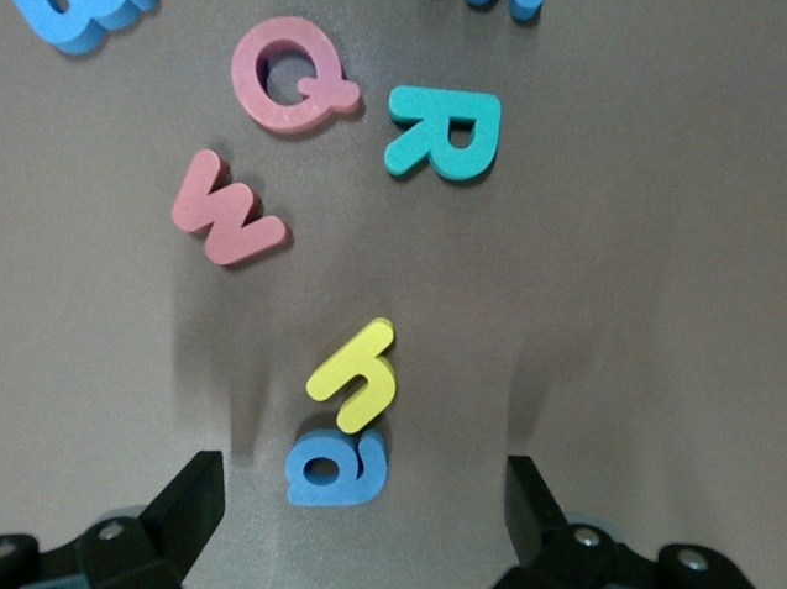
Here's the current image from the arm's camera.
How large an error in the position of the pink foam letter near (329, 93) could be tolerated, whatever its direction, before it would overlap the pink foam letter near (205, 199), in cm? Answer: 1.6
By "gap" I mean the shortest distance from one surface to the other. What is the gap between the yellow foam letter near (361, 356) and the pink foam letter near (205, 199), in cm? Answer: 3.6
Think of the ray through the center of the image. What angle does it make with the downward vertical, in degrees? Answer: 6
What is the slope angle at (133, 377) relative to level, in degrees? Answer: 0
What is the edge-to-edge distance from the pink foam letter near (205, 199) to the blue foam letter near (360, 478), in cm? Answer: 5.9
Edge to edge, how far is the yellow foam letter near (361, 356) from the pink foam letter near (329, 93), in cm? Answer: 6.1
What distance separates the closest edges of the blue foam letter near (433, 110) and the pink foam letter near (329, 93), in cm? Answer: 0.9
